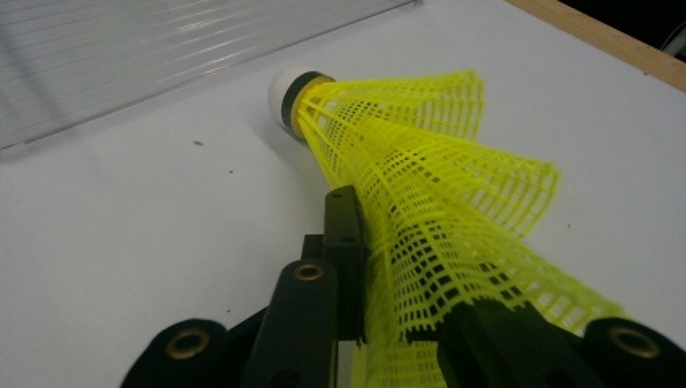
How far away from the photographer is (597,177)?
162mm

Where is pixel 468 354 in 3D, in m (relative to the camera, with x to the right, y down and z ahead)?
(0.020, 0.026, 0.057)

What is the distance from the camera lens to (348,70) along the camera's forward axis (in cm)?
18.5

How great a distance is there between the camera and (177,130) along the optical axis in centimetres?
14.8

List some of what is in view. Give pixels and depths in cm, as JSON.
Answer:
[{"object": "bin wall", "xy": [162, 49], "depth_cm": 17.6}]

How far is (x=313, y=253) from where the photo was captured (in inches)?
3.12

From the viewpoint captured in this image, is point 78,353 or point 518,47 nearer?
point 78,353

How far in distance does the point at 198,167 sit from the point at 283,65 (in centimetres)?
7.5

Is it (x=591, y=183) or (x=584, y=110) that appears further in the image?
(x=584, y=110)

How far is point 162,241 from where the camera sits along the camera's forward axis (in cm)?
11.9

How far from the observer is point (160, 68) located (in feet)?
0.549

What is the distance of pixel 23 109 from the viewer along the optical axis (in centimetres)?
14.3

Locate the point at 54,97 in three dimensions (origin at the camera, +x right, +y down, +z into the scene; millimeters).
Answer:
(-123, -41, 148)

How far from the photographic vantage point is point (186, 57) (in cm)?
17.4

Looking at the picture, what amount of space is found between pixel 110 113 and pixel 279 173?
0.078 metres

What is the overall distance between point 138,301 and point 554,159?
0.590ft

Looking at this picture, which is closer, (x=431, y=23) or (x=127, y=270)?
(x=127, y=270)

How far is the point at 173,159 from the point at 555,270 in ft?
0.478
